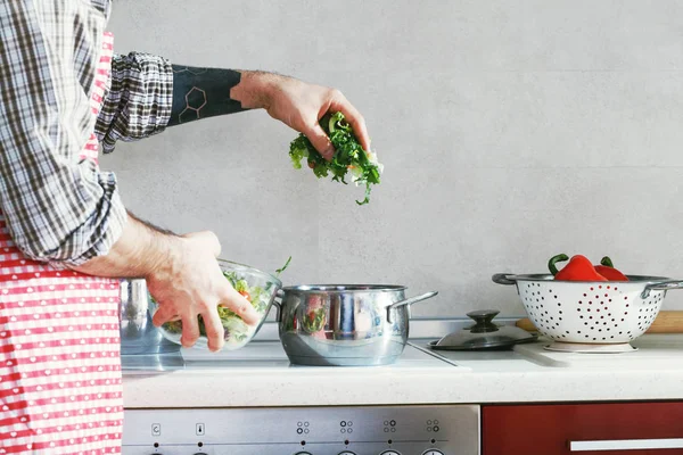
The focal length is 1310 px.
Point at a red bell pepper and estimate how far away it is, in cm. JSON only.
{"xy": [574, 269], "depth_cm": 213.4}
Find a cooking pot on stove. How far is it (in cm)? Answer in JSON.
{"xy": [344, 323], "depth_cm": 194.3}
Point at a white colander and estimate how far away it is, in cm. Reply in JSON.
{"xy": [591, 307], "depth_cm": 205.3}
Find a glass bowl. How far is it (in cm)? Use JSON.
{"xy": [230, 320], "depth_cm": 194.4}
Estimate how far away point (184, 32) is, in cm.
242.2
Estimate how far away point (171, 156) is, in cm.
241.7
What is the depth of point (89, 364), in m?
1.670
